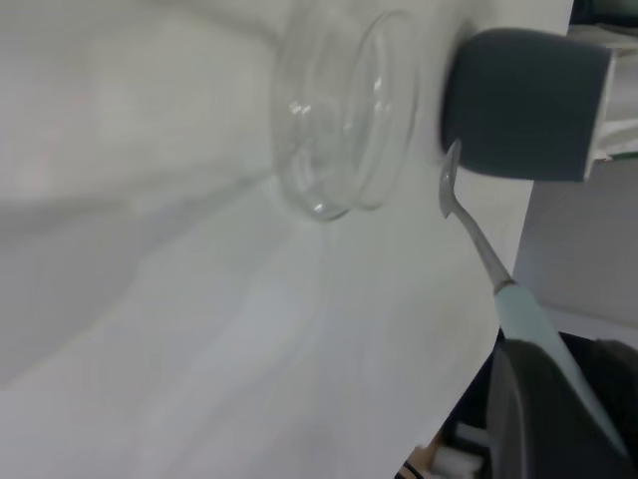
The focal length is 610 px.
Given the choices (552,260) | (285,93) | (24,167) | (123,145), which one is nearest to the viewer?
(24,167)

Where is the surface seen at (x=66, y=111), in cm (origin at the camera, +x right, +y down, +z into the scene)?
(-5.9, -3.1, 13.9)

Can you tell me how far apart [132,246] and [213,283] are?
44mm

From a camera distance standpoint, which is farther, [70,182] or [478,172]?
[478,172]

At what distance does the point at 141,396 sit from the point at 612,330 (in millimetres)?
1719

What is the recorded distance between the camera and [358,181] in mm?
297

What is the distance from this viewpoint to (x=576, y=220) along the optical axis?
167.3 centimetres

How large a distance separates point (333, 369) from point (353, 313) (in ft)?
0.105

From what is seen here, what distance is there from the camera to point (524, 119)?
0.355 meters

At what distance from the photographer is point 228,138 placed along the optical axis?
196 mm

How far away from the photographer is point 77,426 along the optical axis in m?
0.164

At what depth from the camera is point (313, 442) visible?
1.077 ft

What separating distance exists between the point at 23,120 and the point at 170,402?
0.106 meters

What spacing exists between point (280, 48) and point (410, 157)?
163mm

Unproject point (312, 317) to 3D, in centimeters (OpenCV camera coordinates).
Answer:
(-0.6, 3.4, 28.8)

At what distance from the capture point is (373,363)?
392 mm

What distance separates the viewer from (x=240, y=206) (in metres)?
0.210

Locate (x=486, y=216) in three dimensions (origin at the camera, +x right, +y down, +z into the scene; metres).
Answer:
(0.165, -0.031, 0.627)

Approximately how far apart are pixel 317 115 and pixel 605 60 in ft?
0.658

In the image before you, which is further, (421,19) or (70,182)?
(421,19)

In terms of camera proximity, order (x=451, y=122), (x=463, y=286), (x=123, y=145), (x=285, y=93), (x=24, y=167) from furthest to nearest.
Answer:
1. (x=463, y=286)
2. (x=451, y=122)
3. (x=285, y=93)
4. (x=123, y=145)
5. (x=24, y=167)

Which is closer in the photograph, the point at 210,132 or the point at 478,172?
the point at 210,132

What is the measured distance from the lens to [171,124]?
0.560 feet
